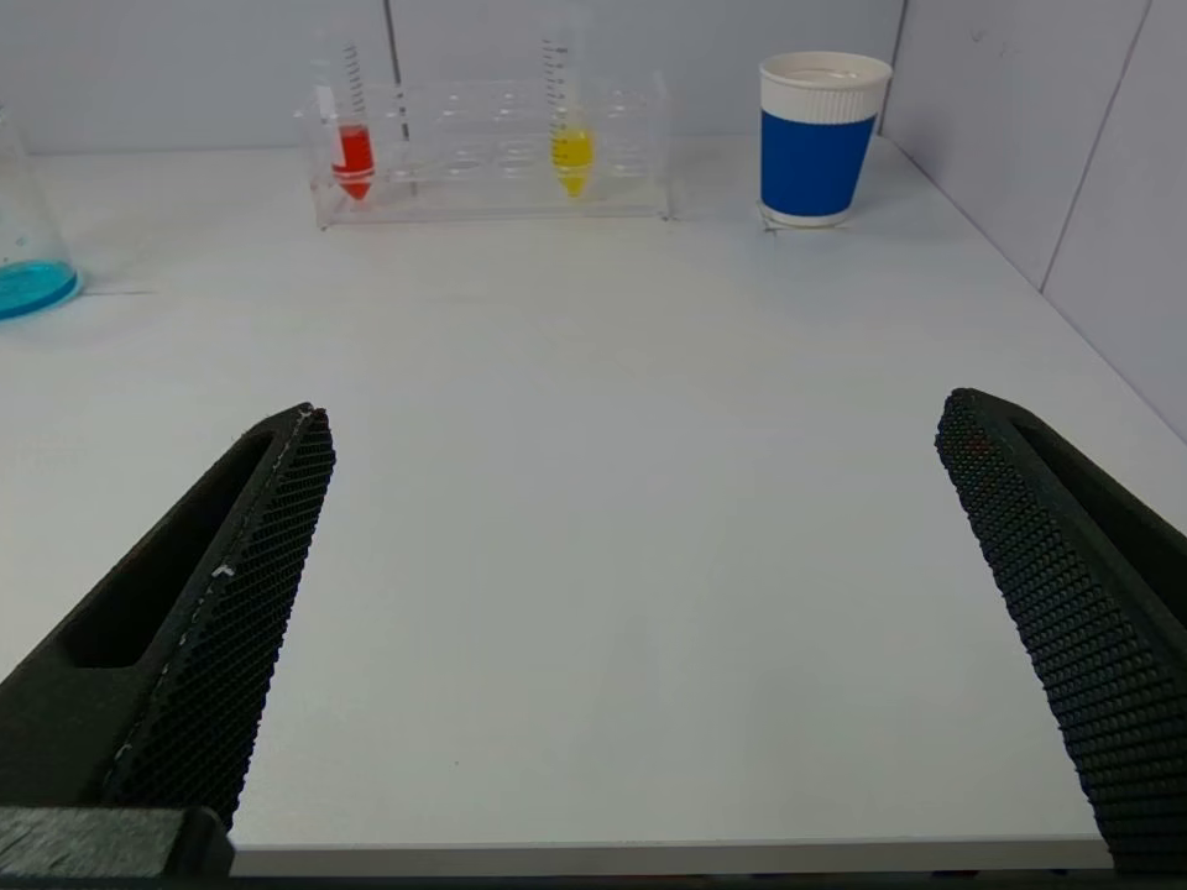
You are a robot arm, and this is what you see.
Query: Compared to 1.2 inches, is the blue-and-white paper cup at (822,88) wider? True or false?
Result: true
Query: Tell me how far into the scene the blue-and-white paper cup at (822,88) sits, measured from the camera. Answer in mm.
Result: 448 millimetres
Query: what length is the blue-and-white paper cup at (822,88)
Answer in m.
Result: 0.108 metres
